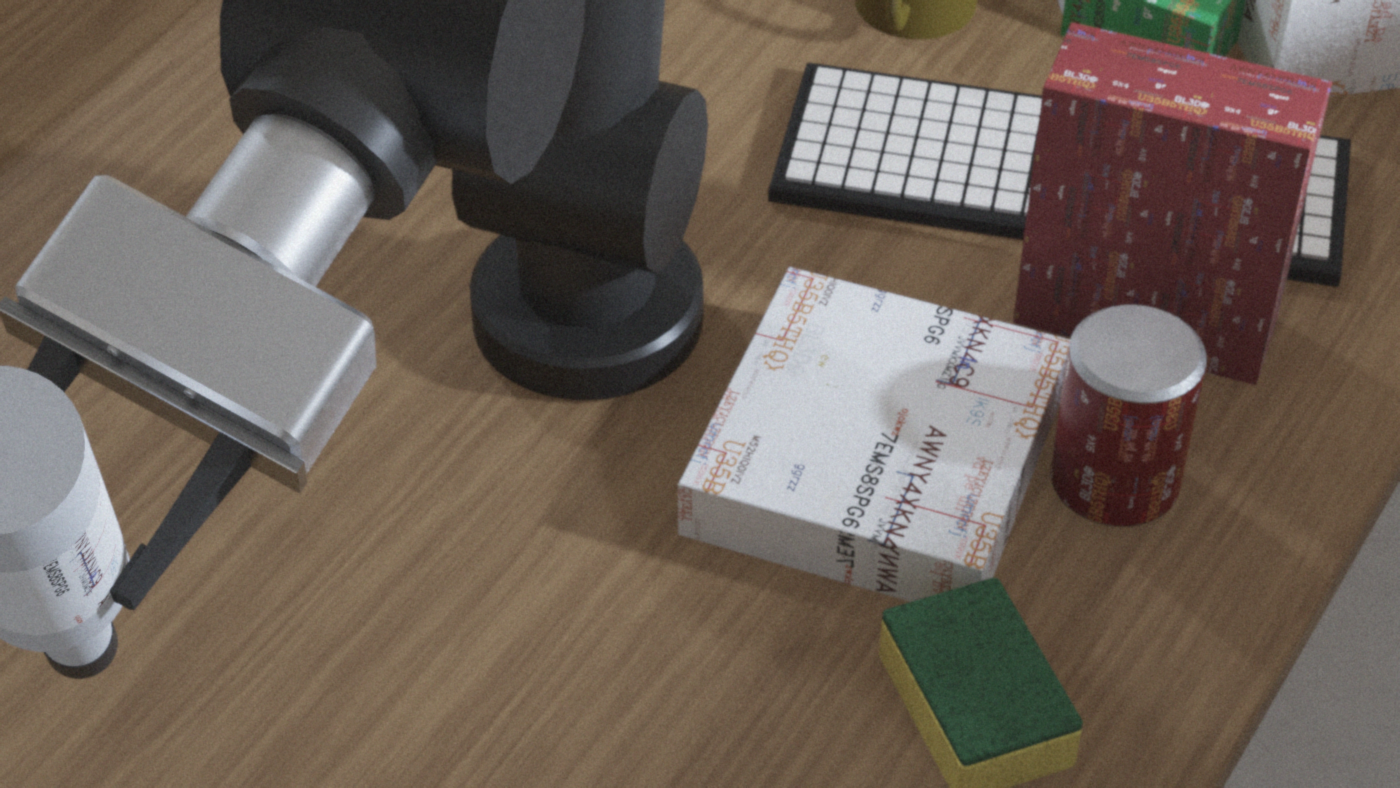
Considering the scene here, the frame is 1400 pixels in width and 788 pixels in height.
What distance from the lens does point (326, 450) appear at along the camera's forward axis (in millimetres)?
1502

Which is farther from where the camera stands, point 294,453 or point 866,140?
point 866,140

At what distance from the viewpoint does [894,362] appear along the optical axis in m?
1.491

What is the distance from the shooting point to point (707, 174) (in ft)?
5.475

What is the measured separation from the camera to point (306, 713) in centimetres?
137.2

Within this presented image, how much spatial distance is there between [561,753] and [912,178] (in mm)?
479

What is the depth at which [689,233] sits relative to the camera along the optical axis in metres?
1.630

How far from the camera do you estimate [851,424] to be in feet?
4.782

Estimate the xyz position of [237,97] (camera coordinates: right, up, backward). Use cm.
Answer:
(-18.3, 11.7, -102.7)

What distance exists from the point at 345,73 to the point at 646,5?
41.5 cm

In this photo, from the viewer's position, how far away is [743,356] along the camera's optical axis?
149.5cm

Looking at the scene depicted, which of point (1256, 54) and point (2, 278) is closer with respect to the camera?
point (2, 278)

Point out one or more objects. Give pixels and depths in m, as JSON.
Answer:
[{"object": "sponge", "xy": [979, 687], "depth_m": 1.338}, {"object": "can", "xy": [1127, 414], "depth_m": 1.393}]

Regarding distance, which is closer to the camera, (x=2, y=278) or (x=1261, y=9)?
(x=2, y=278)

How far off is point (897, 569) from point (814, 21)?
50.9 cm

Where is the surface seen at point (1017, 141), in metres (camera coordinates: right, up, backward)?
(0.204, 0.162, -1.666)

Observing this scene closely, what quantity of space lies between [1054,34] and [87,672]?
3.065ft

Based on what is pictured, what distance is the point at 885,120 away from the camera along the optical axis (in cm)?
168.0
